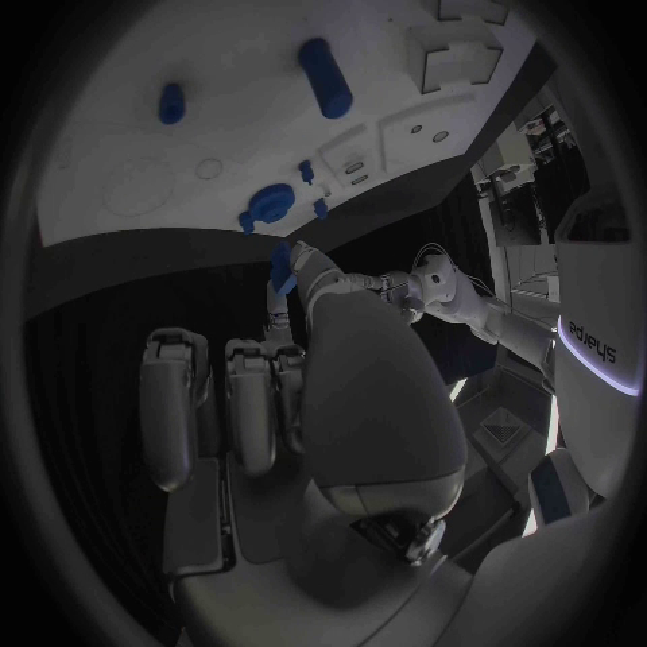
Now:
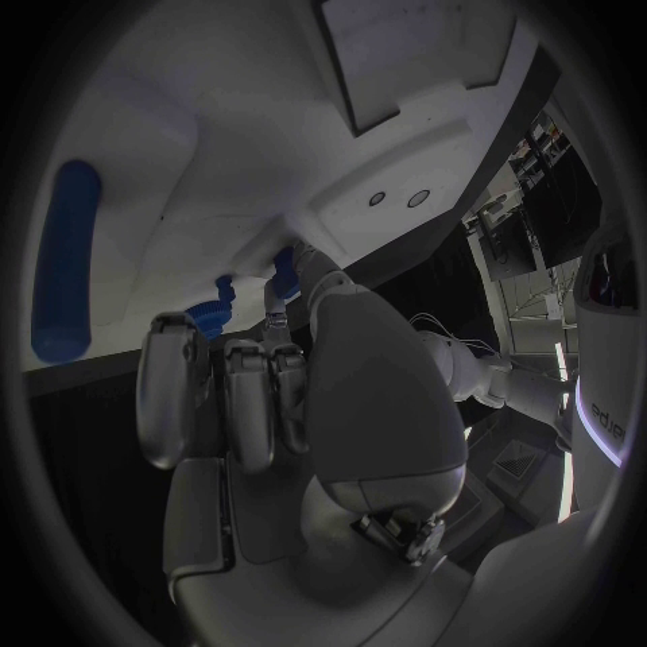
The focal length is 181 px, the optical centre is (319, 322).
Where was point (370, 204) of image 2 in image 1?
[411, 131]
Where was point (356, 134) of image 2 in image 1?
[422, 93]
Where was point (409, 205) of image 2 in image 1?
[434, 139]
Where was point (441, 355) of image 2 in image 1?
[445, 271]
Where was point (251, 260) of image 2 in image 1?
[335, 150]
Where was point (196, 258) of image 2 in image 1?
[304, 136]
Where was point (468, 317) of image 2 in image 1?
[472, 273]
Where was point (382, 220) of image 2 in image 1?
[414, 147]
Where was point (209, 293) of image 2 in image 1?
[289, 174]
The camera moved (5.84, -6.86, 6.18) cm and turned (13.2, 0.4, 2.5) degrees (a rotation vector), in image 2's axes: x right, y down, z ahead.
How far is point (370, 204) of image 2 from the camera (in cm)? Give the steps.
Same point in image 1: (411, 131)
Lens distortion: too large to triangulate
Depth by eye ≈ 11.8 cm
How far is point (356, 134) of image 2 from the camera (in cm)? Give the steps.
Same point in image 1: (422, 93)
Lens distortion: too large to triangulate
Depth by eye ≈ 4.7 cm
